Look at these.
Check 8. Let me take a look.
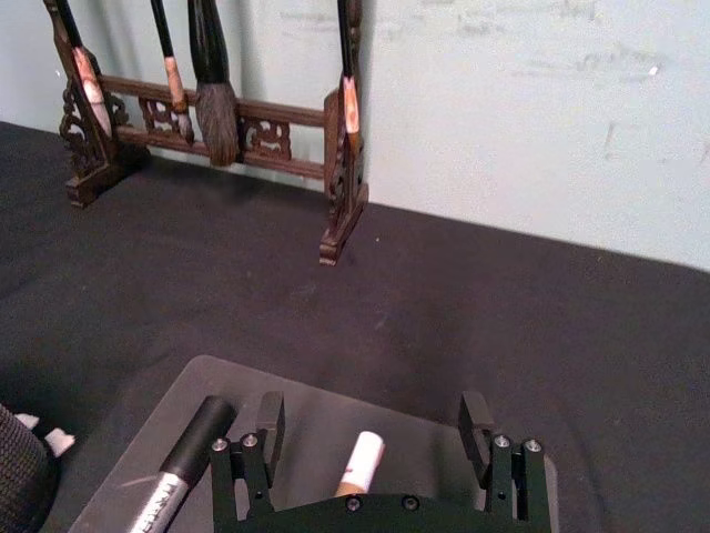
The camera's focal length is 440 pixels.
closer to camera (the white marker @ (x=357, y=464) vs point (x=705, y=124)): the white marker @ (x=357, y=464)
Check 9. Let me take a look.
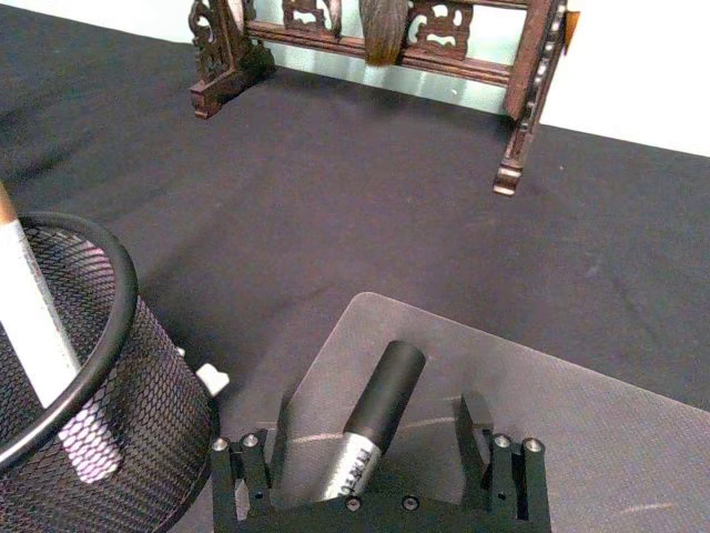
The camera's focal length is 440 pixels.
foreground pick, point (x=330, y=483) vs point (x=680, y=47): point (x=330, y=483)
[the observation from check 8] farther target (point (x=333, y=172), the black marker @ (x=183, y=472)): point (x=333, y=172)
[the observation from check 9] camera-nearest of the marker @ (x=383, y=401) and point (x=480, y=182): the marker @ (x=383, y=401)
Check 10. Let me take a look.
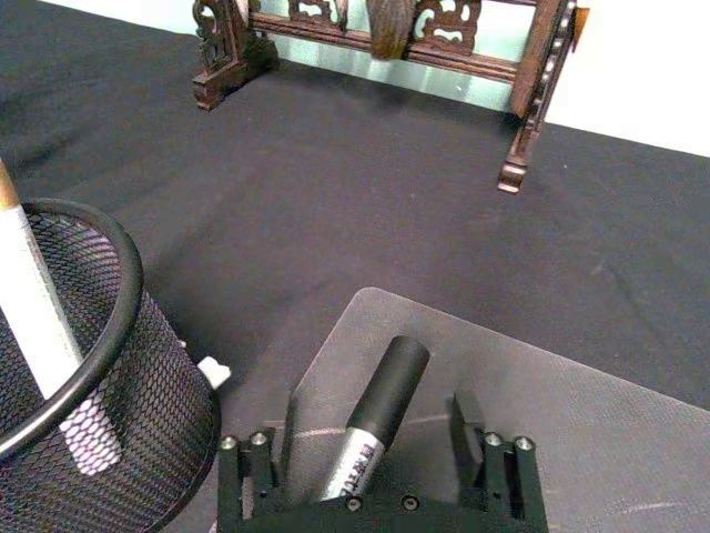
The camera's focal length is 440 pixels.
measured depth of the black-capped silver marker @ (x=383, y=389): 177 mm
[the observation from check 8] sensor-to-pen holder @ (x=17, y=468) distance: 200 mm
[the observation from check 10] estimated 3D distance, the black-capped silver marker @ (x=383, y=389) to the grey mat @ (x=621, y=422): 103 mm
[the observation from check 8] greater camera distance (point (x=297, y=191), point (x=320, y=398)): point (x=297, y=191)
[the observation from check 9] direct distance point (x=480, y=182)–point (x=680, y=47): 145 mm
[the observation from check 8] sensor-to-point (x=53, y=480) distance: 223 mm
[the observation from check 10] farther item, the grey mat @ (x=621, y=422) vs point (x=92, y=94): point (x=92, y=94)
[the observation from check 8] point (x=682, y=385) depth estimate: 275 mm
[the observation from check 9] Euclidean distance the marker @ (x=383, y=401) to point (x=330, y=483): 37 mm
